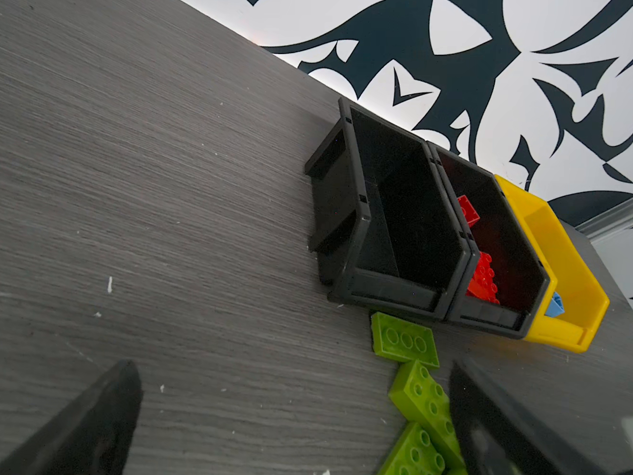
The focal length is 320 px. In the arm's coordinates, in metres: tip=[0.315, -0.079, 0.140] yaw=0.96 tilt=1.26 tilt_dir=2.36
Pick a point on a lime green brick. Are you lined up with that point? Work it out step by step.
Lime green brick: pixel (404, 342)
Spot straight below the gripper: (175, 447)
Error right in the image ≈ 0.182 m
Error up in the image ≈ 0.078 m
Image right, in the arm's axes = (cos(yaw), sin(yaw)) = (cos(0.96), sin(0.96)) = (0.574, 0.819)
Image up, in the arm's axes = (-sin(yaw), cos(yaw)) = (-0.819, 0.574)
Move = error right × image right + error up × image up = 0.182 × (0.574, 0.819) + 0.078 × (-0.819, 0.574) = (0.041, 0.194) m
New position = tip + move = (0.315, -0.079) + (0.041, 0.194) = (0.356, 0.115) m
Length of the move = √(0.041² + 0.194²) = 0.198 m
Lined up (within 0.02 m)? 0.198 ≥ 0.02, so no
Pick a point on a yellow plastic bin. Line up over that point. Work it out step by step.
Yellow plastic bin: pixel (570, 330)
Spot straight below the gripper: (175, 447)
Error right in the image ≈ 0.413 m
Error up in the image ≈ 0.117 m
Image right, in the arm's axes = (cos(yaw), sin(yaw)) = (cos(0.96), sin(0.96)) = (0.574, 0.819)
Image up, in the arm's axes = (-sin(yaw), cos(yaw)) = (-0.819, 0.574)
Move = error right × image right + error up × image up = 0.413 × (0.574, 0.819) + 0.117 × (-0.819, 0.574) = (0.141, 0.405) m
New position = tip + move = (0.315, -0.079) + (0.141, 0.405) = (0.456, 0.326) m
Length of the move = √(0.141² + 0.405²) = 0.429 m
Lined up before the move (within 0.02 m)? 0.429 ≥ 0.02, so no
